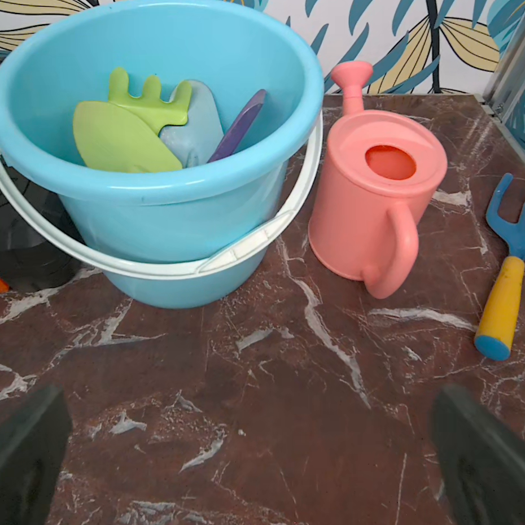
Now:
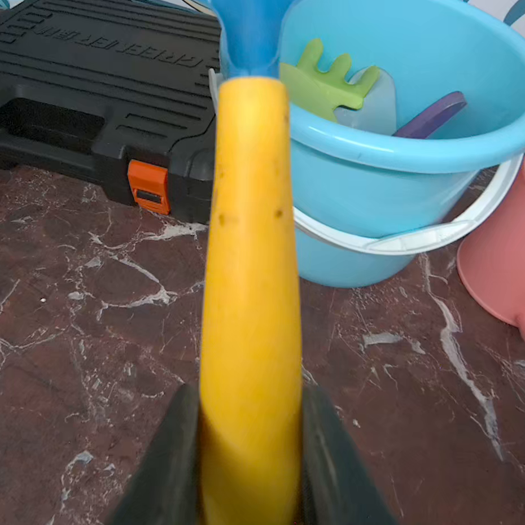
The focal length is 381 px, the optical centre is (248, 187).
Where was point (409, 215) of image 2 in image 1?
[234, 223]
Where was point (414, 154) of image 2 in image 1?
[194, 182]
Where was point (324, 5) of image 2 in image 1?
[116, 33]
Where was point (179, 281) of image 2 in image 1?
[36, 360]
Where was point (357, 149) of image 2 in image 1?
[139, 193]
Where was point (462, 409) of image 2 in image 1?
[331, 376]
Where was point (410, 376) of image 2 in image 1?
[284, 364]
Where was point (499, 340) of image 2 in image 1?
[353, 298]
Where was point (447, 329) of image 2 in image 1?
[310, 305]
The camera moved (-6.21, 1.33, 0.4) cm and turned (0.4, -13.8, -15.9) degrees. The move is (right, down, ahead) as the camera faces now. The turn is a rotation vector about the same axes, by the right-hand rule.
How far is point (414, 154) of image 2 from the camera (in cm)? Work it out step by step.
In image 1: (194, 182)
Lens distortion: small
Without the rotation = (194, 182) rotated by (-0.4, 13.8, 15.9) degrees = (288, 183)
Disparity in x = 288 - 414 = -126 px
Pixels from centre = 288 - 248 = 40 px
Depth = (focal length × move right - pixels from centre × move ahead) / disparity = (381 × (-6.21) - 40 × 0.4) / (-126) = (-2366.01 - 16) / (-126) = -2382.01 / (-126) = 18.9 cm
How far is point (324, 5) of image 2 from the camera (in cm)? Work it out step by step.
In image 1: (116, 33)
Lens distortion: small, but non-square pixels can throw off triangulation
Depth ≈ 33.4 cm
